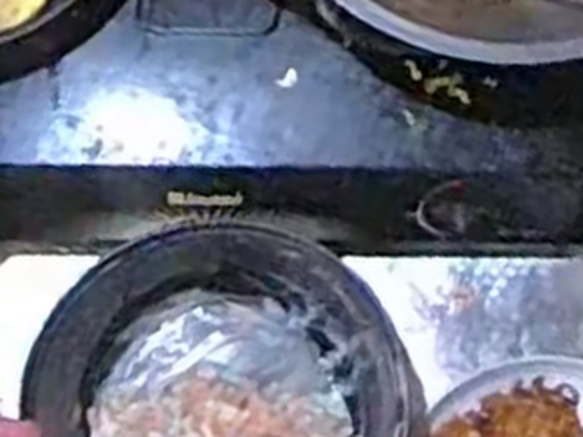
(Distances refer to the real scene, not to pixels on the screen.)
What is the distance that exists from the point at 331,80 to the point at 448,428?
0.258m

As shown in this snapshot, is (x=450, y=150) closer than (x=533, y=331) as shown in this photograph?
Yes

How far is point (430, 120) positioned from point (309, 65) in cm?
9.0

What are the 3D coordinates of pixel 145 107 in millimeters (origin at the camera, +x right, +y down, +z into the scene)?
(-99, -75, 864)

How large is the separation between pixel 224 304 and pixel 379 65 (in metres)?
0.208

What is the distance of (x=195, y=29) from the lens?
0.870 metres

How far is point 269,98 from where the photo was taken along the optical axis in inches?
33.86

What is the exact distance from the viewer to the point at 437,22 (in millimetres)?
833

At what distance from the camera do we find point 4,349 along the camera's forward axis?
0.945 meters

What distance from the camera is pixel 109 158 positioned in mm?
863

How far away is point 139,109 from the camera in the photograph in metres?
0.863

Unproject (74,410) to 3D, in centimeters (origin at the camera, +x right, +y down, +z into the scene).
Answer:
(-15.2, 13.5, 90.6)

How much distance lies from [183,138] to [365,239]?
148mm

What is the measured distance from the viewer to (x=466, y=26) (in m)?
0.836

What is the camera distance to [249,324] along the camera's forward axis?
3.059ft

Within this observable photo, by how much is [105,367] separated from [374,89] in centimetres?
27.7

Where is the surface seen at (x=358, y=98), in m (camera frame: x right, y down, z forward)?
(0.045, -0.081, 0.863)

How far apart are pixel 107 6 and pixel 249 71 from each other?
10.6cm

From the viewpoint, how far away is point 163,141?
860mm
